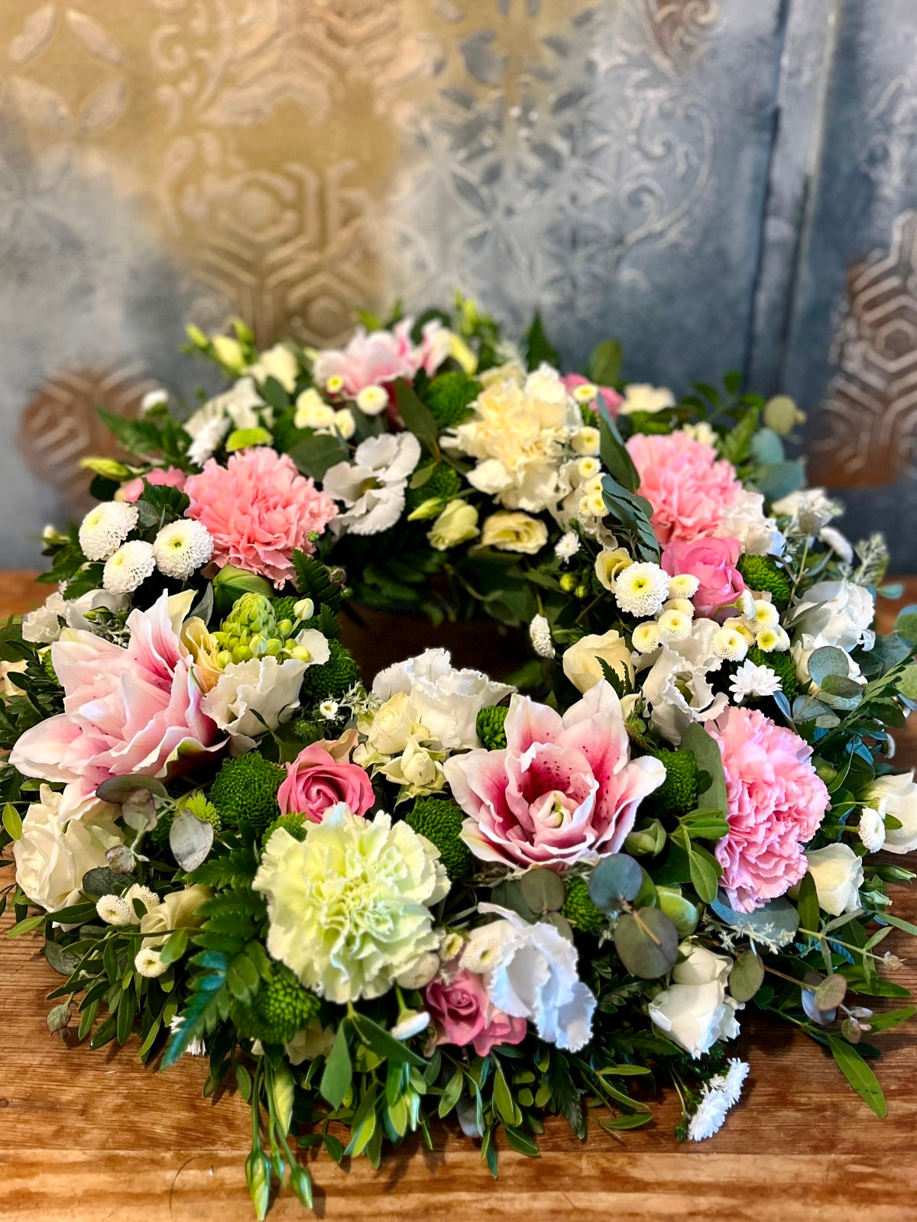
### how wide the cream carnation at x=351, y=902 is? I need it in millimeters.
Somewhere near 74 mm.

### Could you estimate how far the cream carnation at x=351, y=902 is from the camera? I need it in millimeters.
Estimated at 476 mm.

